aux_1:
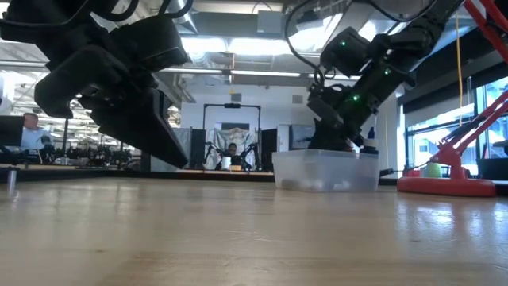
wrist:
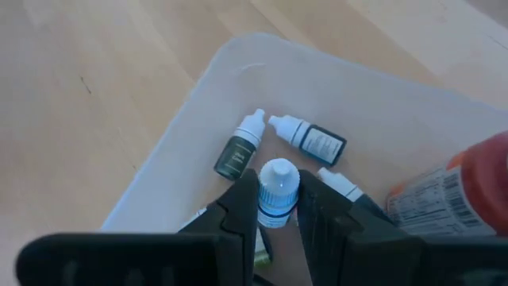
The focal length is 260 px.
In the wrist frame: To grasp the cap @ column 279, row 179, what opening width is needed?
About 0.5 inches
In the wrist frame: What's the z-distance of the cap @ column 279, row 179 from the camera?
About 3.6 inches
